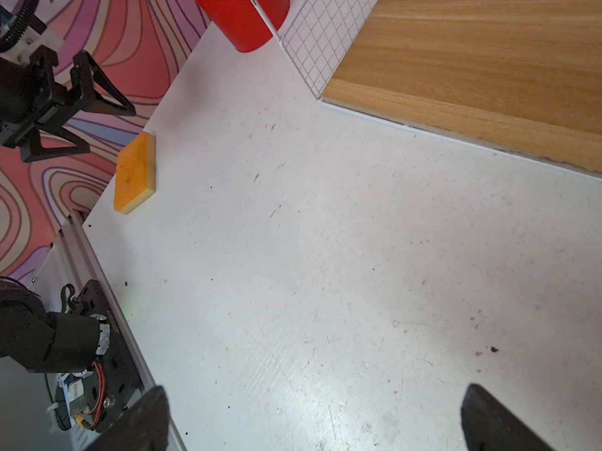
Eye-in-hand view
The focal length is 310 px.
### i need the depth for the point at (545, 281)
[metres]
Looks like 0.189 metres.

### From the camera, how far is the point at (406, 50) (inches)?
That's 11.5 inches.

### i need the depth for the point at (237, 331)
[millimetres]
Approximately 304 millimetres.

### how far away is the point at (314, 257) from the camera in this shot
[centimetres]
The point at (314, 257) sits about 28.5 centimetres away.

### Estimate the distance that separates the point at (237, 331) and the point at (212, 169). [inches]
Approximately 8.2 inches.

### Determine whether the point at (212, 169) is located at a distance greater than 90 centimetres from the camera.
No.

